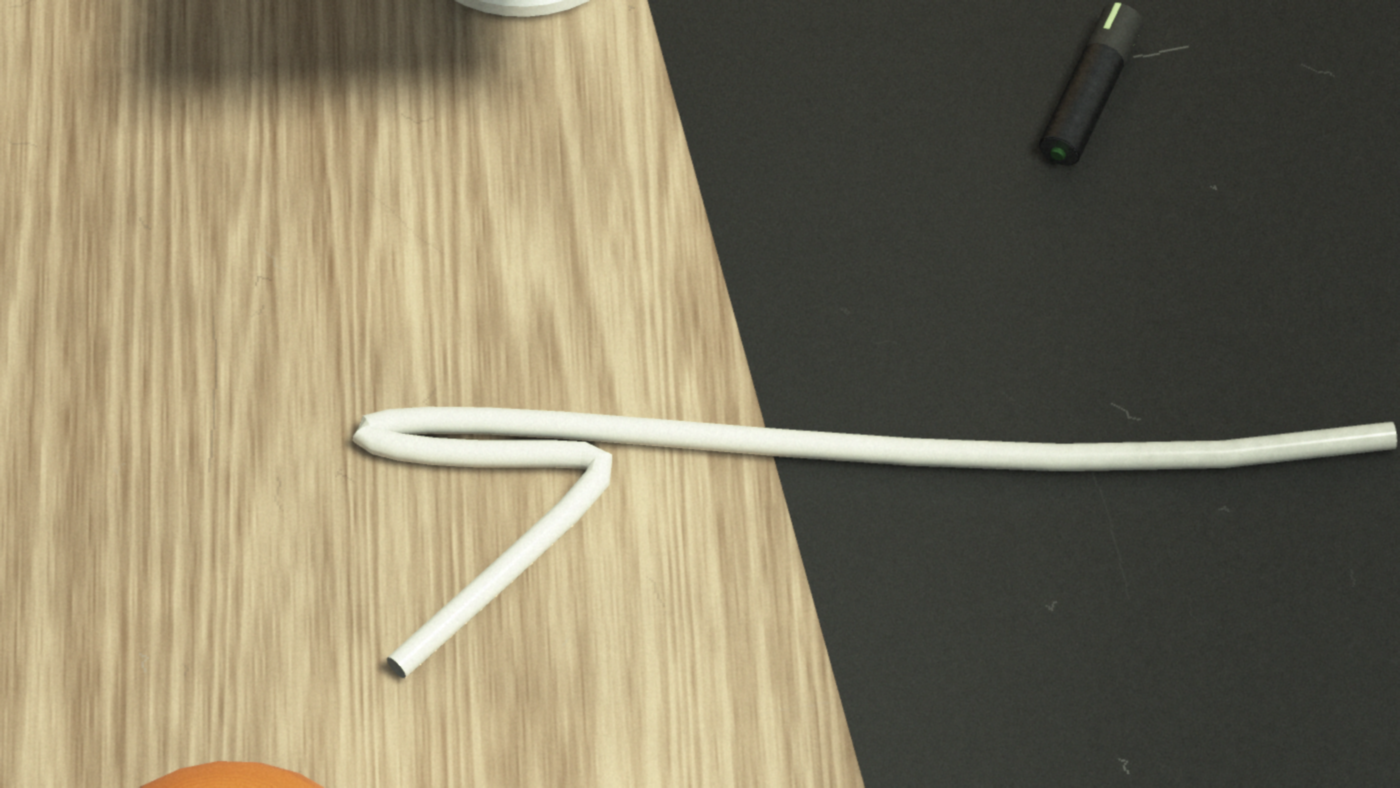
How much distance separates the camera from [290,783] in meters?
0.984

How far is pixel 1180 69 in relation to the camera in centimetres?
115.2

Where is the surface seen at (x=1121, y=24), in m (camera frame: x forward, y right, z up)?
(1.146, 0.102, 0.089)

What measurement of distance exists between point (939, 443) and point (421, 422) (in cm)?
11.9

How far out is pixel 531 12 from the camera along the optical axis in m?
1.160

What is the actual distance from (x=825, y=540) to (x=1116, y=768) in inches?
3.41

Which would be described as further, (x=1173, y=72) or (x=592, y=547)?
(x=1173, y=72)

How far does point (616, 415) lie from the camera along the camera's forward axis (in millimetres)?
1100

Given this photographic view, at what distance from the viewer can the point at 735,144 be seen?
114.1 cm

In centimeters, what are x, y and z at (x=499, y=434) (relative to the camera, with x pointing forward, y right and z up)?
(109.4, -4.6, -0.9)

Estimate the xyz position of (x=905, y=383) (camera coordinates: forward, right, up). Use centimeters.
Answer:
(110.3, 4.8, 0.2)

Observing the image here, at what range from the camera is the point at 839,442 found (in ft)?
3.567

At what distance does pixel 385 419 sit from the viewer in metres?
1.092

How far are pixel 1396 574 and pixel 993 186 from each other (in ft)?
0.457

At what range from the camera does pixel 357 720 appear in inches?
41.60

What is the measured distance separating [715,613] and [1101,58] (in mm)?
174

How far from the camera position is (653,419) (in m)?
1.092

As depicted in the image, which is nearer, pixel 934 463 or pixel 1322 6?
pixel 934 463

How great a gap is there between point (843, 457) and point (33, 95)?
22.3 centimetres

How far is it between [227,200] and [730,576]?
0.160 meters
